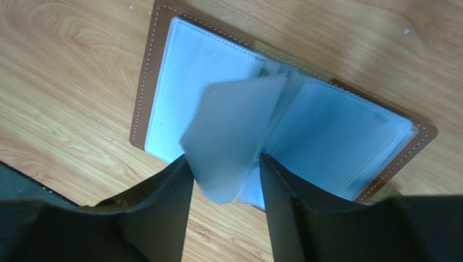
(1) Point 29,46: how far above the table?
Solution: Around 0.0 cm
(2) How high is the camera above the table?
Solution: Around 12.9 cm
